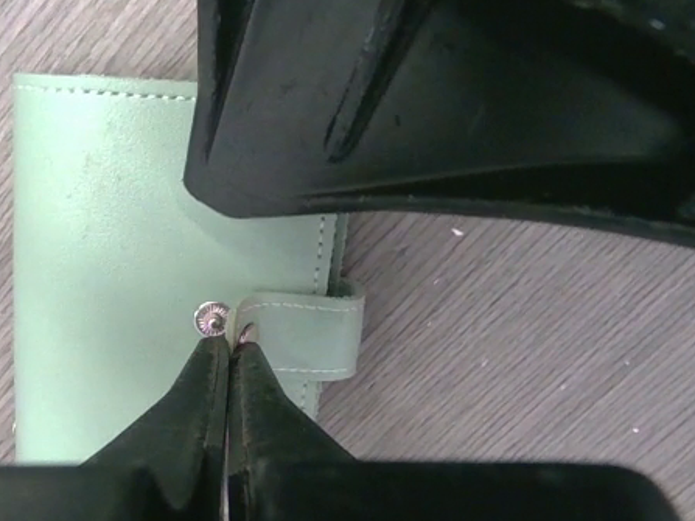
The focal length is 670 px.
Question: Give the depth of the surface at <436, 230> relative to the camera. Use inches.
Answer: Around 7 inches.

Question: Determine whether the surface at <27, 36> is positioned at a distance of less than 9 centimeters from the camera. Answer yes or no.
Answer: No

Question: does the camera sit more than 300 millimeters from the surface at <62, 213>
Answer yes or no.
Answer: No

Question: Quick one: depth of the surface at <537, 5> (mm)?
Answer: That's 77 millimeters.

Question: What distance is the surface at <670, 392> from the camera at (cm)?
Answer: About 20 centimeters from the camera.

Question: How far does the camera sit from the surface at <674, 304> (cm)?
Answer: Approximately 19 centimeters.

